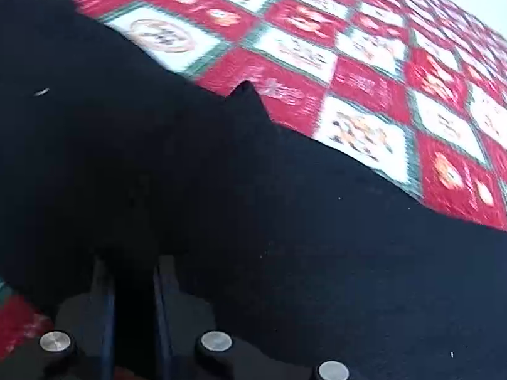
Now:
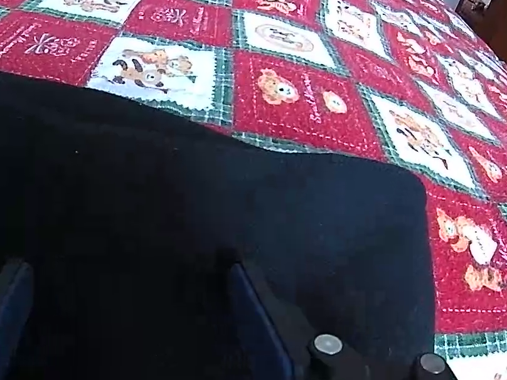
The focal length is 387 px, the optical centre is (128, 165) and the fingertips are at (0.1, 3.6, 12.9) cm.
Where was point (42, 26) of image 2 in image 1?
[266, 69]
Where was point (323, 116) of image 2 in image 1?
[478, 204]
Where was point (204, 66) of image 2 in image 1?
[397, 141]
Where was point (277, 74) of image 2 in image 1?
[447, 159]
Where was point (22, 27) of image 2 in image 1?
[251, 66]
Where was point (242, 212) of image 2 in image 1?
[438, 268]
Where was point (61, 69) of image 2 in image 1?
[296, 118]
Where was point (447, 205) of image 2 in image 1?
out of view
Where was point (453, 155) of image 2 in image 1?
out of view
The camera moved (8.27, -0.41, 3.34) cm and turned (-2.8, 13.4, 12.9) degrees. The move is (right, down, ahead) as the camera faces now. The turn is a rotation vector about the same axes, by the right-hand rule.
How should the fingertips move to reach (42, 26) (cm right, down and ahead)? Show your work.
Match in image 1: (266, 69)
Lens distortion: too large to triangulate
Depth by eye ≈ 26.3 cm
Right of the camera ≈ -6.2 cm
Down from the camera ≈ -10.1 cm
From the fingertips = (right, down, depth) - fingertips = (-6.2, -10.1, 26.3) - (0.1, 3.6, 12.9) = (-6.3, -13.7, 13.4) cm
Between the fingers? no
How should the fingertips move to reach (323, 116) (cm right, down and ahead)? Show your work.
Match in image 1: (478, 204)
Lens distortion: too large to triangulate
Depth by eye ≈ 21.2 cm
Right of the camera ≈ 11.8 cm
Down from the camera ≈ -3.0 cm
From the fingertips = (right, down, depth) - fingertips = (11.8, -3.0, 21.2) - (0.1, 3.6, 12.9) = (11.7, -6.6, 8.3) cm
Between the fingers? no
